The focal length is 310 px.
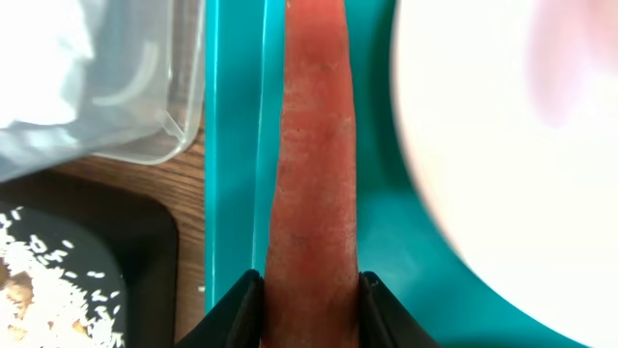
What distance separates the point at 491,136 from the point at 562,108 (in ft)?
0.071

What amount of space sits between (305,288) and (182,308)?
0.117 meters

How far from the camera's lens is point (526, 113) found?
0.328 ft

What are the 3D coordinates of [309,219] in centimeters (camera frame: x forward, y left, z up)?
(8.0, 0.0, -1.1)

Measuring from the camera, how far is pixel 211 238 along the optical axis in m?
0.130

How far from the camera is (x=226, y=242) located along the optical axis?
5.27 inches

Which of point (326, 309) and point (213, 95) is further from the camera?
point (213, 95)

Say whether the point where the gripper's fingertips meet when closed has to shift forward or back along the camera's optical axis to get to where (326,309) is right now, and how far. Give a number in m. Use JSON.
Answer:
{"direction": "back", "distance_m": 0.018}

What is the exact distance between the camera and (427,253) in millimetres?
125

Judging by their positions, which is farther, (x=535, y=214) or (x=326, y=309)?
(x=535, y=214)

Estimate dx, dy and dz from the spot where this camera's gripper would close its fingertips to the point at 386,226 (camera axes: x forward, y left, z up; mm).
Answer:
(31, -32, 13)

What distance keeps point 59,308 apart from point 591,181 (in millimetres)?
258

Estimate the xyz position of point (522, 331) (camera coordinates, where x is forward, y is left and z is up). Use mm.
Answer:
(124, -86, -63)

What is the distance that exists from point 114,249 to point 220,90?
0.237 feet

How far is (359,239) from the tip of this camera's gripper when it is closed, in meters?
0.042

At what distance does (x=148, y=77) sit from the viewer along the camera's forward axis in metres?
0.127

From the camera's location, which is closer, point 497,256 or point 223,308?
point 223,308

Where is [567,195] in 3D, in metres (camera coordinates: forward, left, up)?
(0.104, -0.086, -0.007)

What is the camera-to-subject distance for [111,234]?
0.403 feet

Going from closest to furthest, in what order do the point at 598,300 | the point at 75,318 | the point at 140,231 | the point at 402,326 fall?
1. the point at 402,326
2. the point at 598,300
3. the point at 140,231
4. the point at 75,318

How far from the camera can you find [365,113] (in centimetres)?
11.7

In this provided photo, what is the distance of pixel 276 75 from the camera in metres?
0.121

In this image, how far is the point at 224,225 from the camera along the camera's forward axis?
0.430ft

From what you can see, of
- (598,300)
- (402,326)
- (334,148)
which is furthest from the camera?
(598,300)

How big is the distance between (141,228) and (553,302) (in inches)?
6.29

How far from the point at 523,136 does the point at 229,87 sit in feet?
0.338

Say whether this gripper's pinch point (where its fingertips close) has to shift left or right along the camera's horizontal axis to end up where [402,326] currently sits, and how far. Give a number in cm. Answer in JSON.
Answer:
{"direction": "right", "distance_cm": 1.9}
